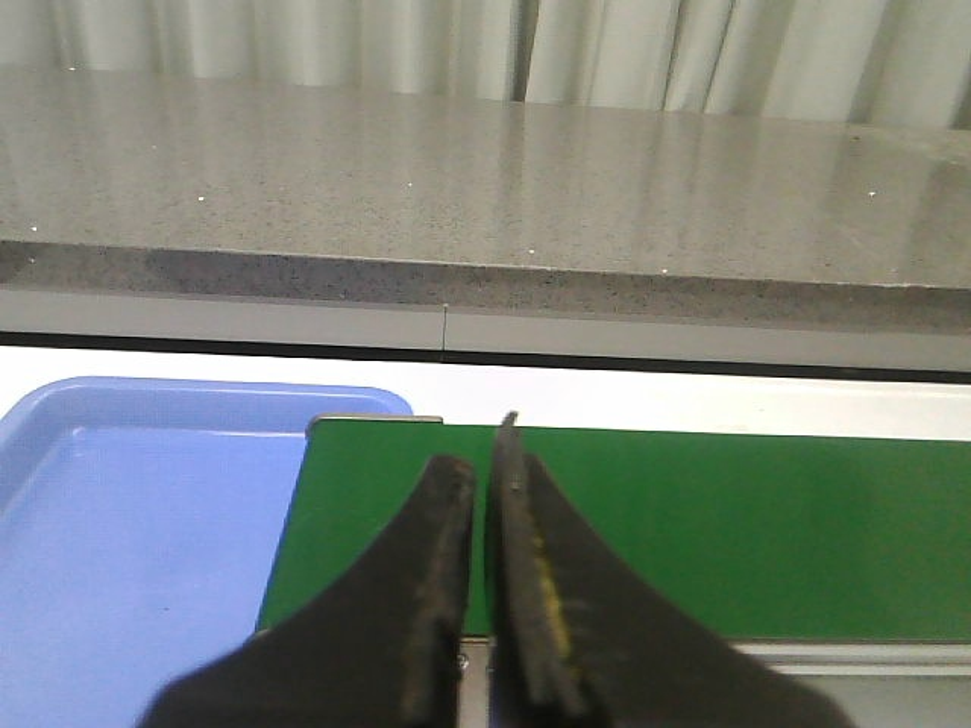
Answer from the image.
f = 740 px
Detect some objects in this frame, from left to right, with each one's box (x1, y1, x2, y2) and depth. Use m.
blue plastic tray: [0, 378, 410, 728]; 0.455 m
white curtain: [0, 0, 971, 127]; 1.137 m
green board: [258, 420, 971, 642]; 0.382 m

